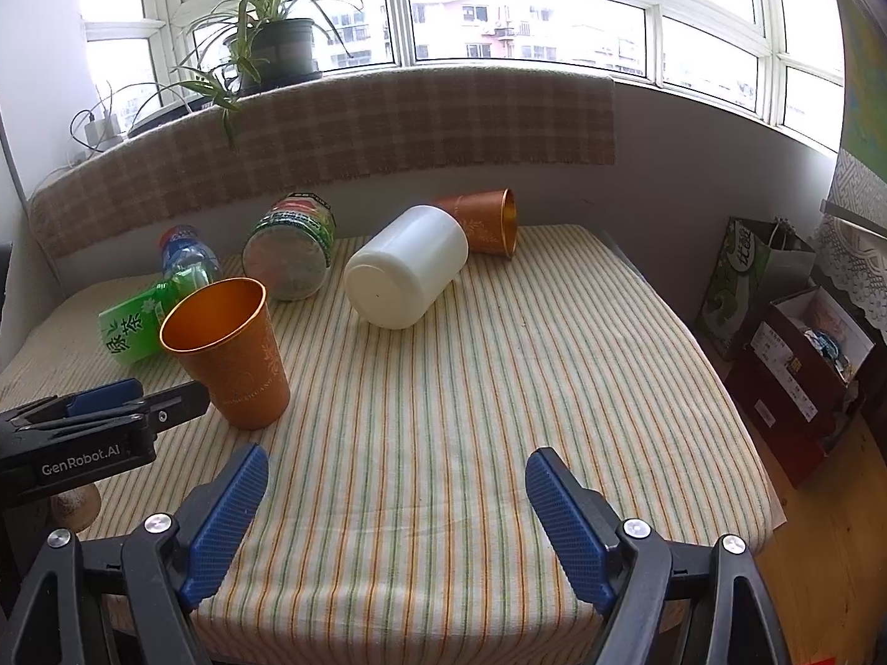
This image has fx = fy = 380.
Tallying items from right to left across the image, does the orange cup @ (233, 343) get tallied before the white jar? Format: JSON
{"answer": "no"}
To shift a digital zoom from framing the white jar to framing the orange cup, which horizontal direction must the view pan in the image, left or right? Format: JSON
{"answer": "left"}
